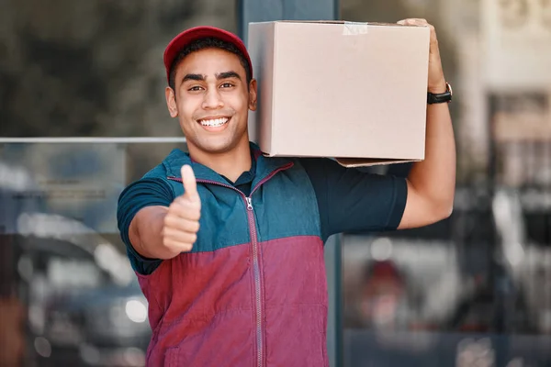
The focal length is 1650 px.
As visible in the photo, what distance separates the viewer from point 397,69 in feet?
14.3

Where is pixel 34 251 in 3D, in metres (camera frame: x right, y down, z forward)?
(-1.01, 0.29, 6.92)

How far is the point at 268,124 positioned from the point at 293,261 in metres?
0.37

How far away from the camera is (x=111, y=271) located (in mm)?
6936

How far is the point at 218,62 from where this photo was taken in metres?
4.46

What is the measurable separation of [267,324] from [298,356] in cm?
12

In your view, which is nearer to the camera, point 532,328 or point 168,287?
point 168,287

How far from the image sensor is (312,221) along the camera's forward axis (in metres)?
4.45

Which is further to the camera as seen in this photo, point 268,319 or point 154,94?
point 154,94

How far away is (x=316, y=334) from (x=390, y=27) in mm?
829

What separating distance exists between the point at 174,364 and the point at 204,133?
0.63 metres

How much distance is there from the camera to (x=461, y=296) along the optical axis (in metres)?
6.85

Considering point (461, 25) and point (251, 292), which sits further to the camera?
point (461, 25)

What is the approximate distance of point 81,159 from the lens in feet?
22.7

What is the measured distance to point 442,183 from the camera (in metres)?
4.67

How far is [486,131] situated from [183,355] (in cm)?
305

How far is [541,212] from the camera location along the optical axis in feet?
22.7

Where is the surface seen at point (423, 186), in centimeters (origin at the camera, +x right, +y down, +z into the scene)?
(42, 1, 468)

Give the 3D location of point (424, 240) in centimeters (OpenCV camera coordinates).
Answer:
(62, 24, 688)

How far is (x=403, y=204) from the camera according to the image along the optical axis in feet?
15.2

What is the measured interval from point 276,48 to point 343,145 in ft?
1.03
